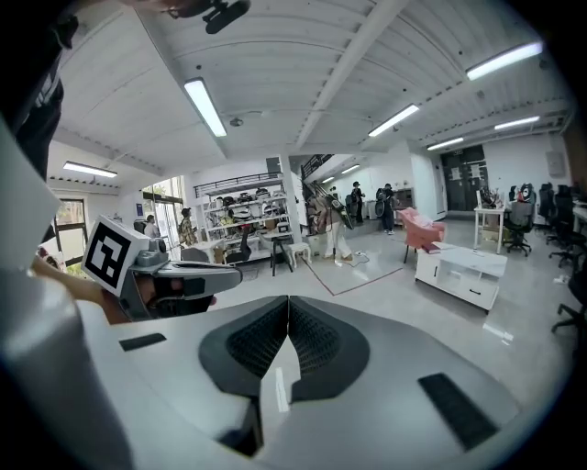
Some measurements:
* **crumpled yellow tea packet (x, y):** No crumpled yellow tea packet in this image.
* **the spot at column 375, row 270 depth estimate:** 2.0 m.
